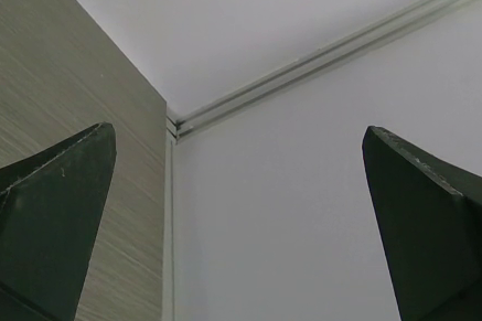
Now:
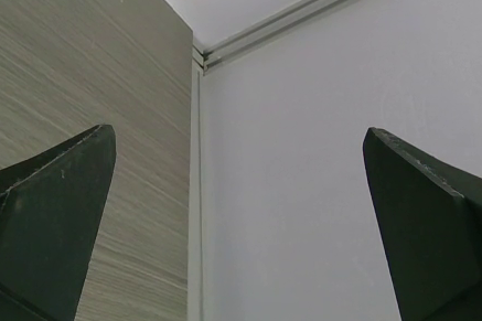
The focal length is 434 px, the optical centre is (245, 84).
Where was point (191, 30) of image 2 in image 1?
[165, 101]
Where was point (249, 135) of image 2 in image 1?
[221, 203]
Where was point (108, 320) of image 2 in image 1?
out of view
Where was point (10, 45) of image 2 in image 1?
[0, 121]
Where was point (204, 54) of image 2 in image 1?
[177, 124]
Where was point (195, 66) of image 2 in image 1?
[169, 136]
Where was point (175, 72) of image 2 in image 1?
[151, 142]
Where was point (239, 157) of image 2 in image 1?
[211, 225]
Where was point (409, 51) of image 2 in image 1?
[369, 122]
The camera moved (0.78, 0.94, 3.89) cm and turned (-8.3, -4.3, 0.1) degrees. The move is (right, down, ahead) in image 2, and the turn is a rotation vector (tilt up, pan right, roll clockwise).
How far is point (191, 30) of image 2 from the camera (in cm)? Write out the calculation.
Match in image 1: (165, 101)
Lens distortion: small
Without the rotation = (165, 101) rotated by (8.3, 4.3, -0.1) degrees = (198, 38)
Parallax in y = 38 - 30 = 8 px, too small to triangulate
Estimated depth ≈ 70.8 cm
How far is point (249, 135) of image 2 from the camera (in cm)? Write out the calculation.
Match in image 1: (221, 203)
Lens distortion: small
Without the rotation = (221, 203) rotated by (8.3, 4.3, -0.1) degrees = (254, 137)
Parallax in x = 254 - 249 = 5 px, too small to triangulate
Estimated depth ≈ 64.2 cm
